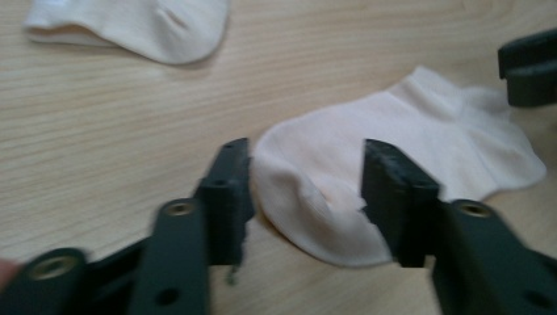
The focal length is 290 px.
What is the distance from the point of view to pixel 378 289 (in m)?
0.116

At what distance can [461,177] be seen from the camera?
160 mm

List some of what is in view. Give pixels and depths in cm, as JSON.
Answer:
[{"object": "flat sock", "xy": [348, 139], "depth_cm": 14.6}]

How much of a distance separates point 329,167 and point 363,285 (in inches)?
2.02

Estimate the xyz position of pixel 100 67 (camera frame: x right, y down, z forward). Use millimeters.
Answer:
(-88, -45, 140)

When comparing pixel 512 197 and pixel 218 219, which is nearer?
pixel 218 219

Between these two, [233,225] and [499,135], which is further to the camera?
[499,135]

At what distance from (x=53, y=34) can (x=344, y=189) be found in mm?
156

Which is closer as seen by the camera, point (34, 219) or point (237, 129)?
point (34, 219)

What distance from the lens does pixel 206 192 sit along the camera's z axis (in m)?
0.072

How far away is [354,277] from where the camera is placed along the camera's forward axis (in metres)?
0.116

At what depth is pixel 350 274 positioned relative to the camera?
0.116 metres

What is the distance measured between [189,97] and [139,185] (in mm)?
52

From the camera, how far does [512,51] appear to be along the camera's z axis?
18.1 centimetres

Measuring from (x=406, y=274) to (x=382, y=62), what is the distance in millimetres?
145

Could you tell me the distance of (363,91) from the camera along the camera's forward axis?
179 mm

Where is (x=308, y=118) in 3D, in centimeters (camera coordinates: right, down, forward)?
(1.5, -2.0, 14.8)

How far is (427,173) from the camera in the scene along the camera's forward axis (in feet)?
0.251
